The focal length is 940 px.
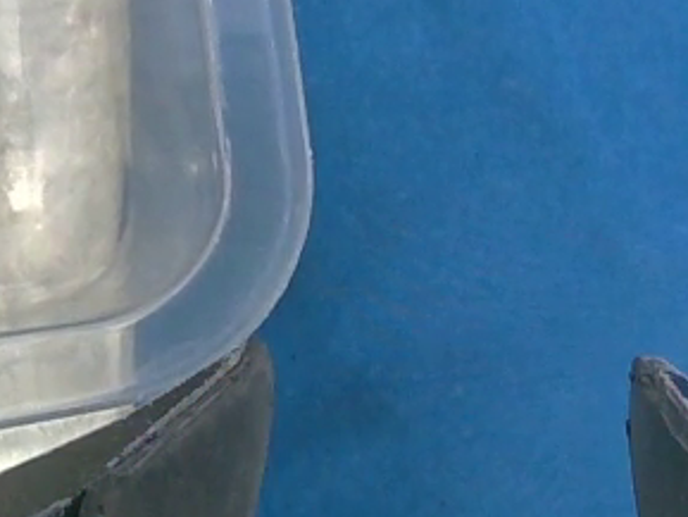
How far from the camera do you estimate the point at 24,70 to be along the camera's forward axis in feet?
0.824

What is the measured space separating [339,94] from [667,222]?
0.413ft

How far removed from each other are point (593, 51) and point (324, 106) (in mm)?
102

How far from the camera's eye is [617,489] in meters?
0.295

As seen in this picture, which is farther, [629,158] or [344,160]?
[629,158]

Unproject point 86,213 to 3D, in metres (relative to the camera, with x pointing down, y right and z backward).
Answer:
(-0.012, -0.065, -0.252)

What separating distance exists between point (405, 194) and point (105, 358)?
0.316ft

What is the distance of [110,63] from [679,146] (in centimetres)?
19.3

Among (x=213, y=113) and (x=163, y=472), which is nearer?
(x=163, y=472)

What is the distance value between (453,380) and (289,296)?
5.6 cm

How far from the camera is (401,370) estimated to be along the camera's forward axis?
0.274m

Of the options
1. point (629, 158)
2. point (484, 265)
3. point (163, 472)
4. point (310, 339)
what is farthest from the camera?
point (629, 158)

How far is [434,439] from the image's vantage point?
275mm

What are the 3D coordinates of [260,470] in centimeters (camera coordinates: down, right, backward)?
(3.3, -1.3, -14.9)

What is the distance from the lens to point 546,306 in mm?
294

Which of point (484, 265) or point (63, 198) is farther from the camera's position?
point (484, 265)

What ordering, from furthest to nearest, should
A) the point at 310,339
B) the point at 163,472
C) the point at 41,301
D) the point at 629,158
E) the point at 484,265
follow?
the point at 629,158 → the point at 484,265 → the point at 310,339 → the point at 41,301 → the point at 163,472

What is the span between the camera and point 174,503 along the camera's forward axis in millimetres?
109

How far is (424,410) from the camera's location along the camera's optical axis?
275 mm

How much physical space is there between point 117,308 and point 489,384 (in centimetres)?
11.0

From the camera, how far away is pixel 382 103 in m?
0.282

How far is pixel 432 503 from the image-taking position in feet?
0.892

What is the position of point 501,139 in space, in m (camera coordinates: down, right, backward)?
(-0.038, 0.050, -0.295)
